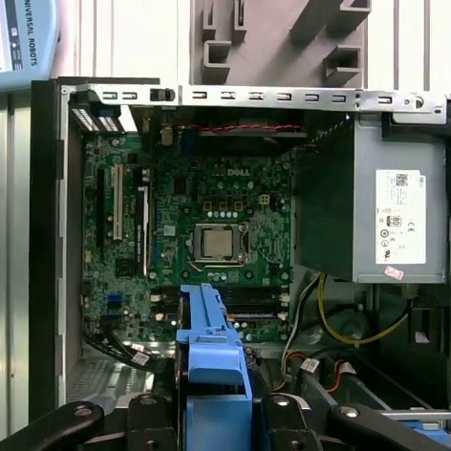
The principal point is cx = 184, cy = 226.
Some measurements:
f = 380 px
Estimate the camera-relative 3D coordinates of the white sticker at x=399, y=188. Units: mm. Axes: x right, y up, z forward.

(178, 31, 310)

